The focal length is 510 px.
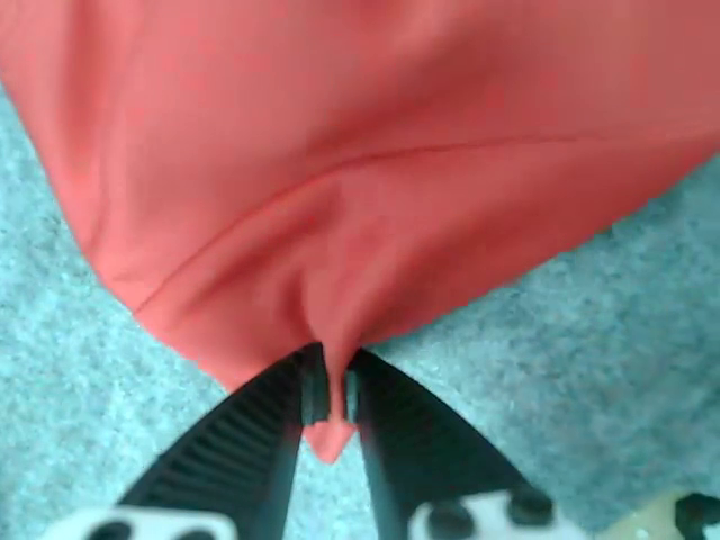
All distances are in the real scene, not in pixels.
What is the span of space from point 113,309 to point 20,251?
0.086 ft

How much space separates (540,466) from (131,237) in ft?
0.378

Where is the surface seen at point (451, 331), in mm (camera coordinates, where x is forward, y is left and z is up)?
(123, -23, -15)

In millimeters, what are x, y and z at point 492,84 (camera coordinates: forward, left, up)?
(101, -27, 37)

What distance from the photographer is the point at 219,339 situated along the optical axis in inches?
4.75

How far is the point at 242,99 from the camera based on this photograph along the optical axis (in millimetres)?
103

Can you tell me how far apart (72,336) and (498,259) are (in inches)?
4.27

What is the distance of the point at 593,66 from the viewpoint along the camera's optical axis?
3.87 inches

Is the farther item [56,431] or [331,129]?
[56,431]

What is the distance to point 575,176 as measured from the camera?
0.102m

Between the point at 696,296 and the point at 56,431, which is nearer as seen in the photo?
the point at 696,296

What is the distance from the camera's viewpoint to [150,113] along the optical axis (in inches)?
4.13

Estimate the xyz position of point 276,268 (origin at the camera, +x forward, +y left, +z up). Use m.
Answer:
(0.115, 0.019, 0.001)

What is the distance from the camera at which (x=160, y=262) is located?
0.116 m

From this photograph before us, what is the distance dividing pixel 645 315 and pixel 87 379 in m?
0.141

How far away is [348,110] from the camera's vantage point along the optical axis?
10.2 centimetres

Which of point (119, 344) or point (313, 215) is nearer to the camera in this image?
point (313, 215)

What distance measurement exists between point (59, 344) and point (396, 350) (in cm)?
8.8

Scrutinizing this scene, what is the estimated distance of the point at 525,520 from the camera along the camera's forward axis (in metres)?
0.073

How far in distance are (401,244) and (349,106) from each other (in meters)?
0.030

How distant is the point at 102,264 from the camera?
0.120 m
